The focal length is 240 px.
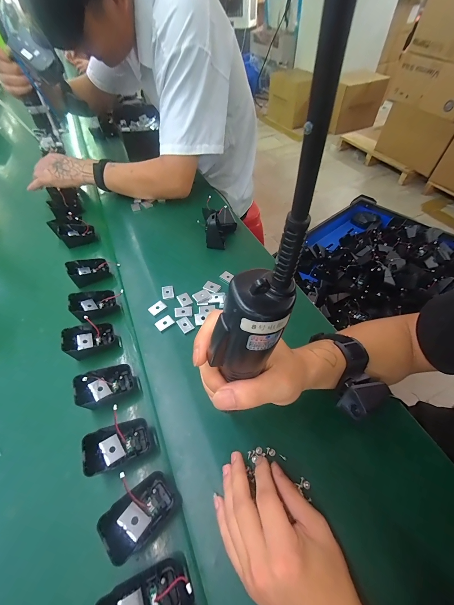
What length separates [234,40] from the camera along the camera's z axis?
0.55 meters

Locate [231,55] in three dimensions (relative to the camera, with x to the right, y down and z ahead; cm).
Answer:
(1.0, -54.4, 54.0)

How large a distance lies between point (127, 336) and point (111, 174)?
420 millimetres

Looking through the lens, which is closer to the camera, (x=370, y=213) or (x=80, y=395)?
(x=80, y=395)

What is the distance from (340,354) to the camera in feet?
0.90

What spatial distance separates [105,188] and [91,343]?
44.5cm

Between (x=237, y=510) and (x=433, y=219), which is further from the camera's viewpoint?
(x=433, y=219)

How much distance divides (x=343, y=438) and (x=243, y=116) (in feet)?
2.52

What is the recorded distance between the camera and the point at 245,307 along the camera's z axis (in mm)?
127

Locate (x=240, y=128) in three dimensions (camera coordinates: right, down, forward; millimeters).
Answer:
(36, -479, 672)

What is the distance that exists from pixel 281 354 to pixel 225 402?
2.57 inches

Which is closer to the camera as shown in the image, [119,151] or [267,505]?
[267,505]

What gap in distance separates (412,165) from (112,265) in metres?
2.31

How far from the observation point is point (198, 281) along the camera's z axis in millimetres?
463

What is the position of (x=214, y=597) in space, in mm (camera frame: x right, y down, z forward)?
(-11, 271, 225)

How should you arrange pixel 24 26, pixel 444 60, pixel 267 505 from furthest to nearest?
pixel 444 60 → pixel 24 26 → pixel 267 505

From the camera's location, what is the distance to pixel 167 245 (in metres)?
0.54

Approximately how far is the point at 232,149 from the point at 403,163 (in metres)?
1.85

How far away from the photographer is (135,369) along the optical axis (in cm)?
36.4

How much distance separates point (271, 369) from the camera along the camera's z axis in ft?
0.65

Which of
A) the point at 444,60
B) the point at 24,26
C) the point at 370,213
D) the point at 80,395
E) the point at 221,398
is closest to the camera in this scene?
the point at 221,398

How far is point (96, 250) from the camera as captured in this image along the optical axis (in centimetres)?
54.8

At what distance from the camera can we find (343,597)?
0.18 metres
